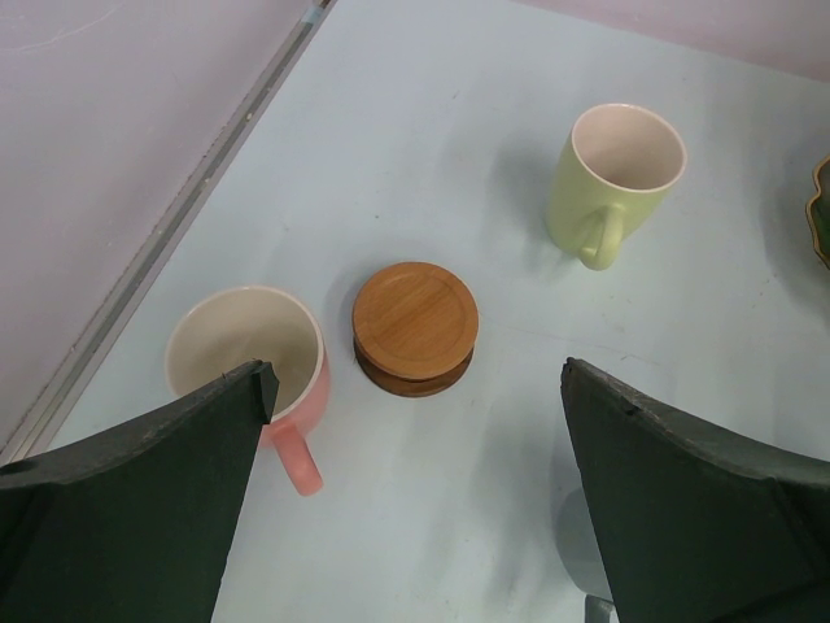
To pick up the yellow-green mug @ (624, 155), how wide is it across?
3.0 inches
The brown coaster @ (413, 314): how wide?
3.4 inches
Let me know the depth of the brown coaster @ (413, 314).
14.3 inches
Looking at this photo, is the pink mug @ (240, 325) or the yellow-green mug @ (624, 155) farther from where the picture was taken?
the yellow-green mug
